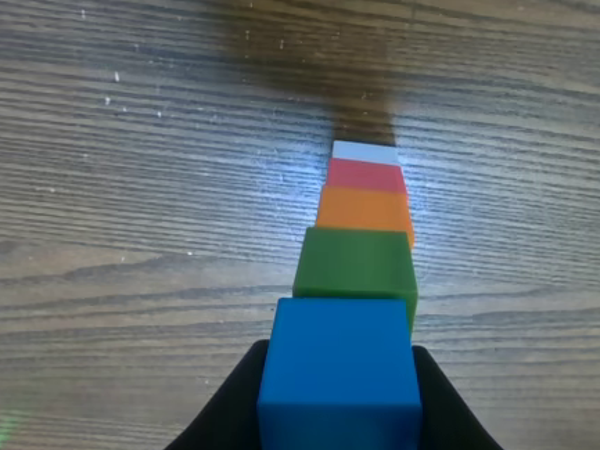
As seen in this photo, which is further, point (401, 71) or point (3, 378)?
point (3, 378)

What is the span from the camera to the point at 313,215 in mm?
199

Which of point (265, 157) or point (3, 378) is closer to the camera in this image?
point (265, 157)

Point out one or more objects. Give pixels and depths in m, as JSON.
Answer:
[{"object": "green cube", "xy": [358, 274], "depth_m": 0.097}, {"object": "blue cube", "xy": [340, 377], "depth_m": 0.074}, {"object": "orange cube", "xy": [365, 207], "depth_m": 0.123}]

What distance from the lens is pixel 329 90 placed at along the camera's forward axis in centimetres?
17.4

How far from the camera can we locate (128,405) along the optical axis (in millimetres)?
266

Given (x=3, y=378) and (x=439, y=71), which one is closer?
(x=439, y=71)

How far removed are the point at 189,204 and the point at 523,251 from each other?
15.0 cm

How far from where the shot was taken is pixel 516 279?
0.670ft

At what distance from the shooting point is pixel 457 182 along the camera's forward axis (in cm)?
18.6

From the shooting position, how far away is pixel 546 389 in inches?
9.22

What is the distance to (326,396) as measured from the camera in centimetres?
7.1

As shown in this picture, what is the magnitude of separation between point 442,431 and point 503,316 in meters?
0.171

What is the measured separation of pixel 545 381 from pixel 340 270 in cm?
19.5

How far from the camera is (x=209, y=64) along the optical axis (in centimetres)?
17.4

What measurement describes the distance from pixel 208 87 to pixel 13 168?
0.094 meters

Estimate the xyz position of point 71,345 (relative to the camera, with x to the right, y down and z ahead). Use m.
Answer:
(-0.120, 0.064, 0.248)

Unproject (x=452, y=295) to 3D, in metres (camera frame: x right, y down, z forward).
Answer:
(0.073, 0.034, 0.211)
